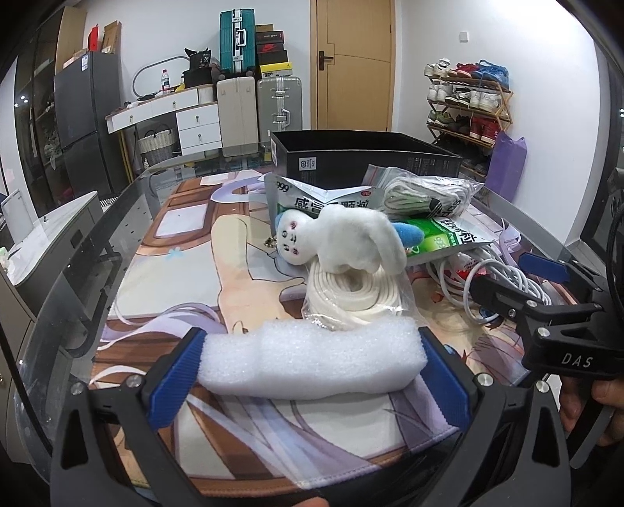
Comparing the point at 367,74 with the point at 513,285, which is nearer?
the point at 513,285

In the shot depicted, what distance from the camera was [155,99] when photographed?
4.062 feet

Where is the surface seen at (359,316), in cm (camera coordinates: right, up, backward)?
(2.4, -2.8, -11.6)

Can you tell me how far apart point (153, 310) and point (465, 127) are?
1869 mm

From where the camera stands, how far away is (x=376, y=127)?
91.83 inches

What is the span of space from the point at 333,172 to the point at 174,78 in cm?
225.7

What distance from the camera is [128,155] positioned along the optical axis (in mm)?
1537

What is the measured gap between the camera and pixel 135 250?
19.7 cm

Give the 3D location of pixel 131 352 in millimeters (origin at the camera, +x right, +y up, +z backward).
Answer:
(-111, -57, -109)

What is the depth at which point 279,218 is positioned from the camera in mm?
153

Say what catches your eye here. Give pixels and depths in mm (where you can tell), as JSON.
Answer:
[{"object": "white foam block", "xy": [312, 361], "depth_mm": 80}, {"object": "black open box", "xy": [363, 160]}, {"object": "white plush toy", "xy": [343, 240], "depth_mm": 115}]

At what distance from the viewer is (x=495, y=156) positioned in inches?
40.19

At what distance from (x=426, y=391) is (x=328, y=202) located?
121 millimetres

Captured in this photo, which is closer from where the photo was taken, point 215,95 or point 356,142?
point 356,142

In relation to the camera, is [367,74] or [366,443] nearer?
[366,443]

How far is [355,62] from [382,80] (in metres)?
0.36

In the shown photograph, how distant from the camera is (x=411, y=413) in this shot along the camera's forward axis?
0.09 meters

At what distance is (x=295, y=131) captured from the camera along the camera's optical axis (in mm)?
250
